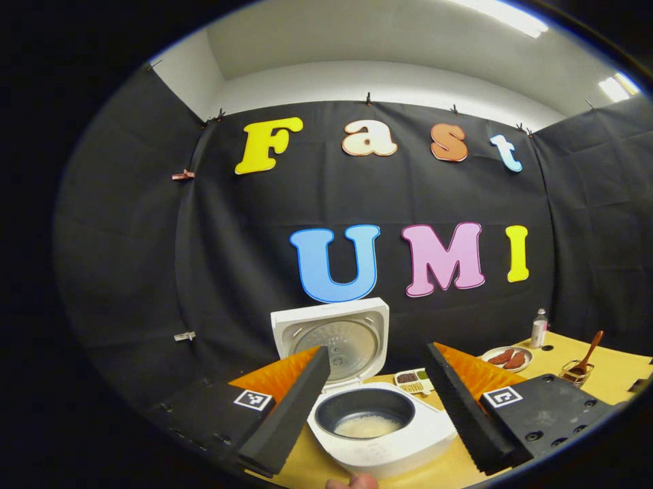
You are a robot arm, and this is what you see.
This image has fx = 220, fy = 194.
Relative to the camera, the spot at pixel 292,396 sits at a depth of 7.8 cm.
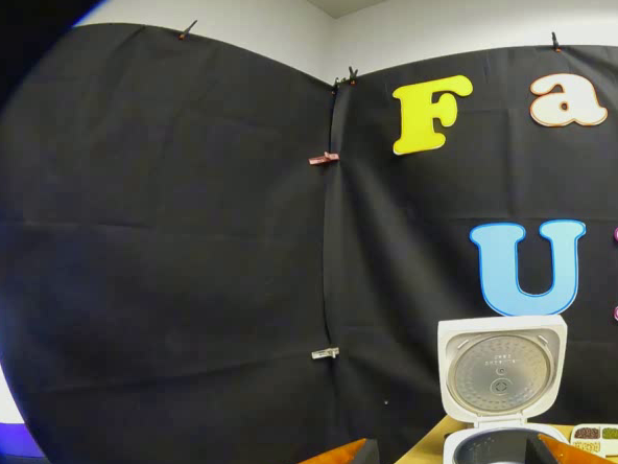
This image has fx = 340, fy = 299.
Relative to the camera, the spot at pixel 231,248 sits at a depth of 95.5 cm.
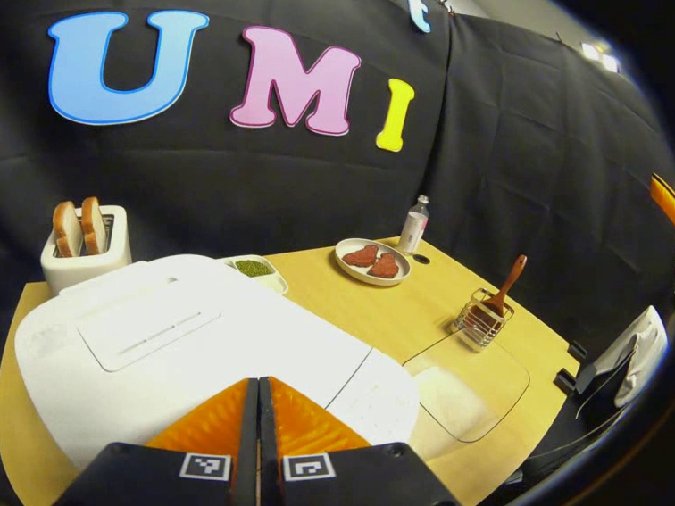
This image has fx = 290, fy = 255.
Relative to the camera, the spot at pixel 284,152 sits at a depth of 65.1 cm.
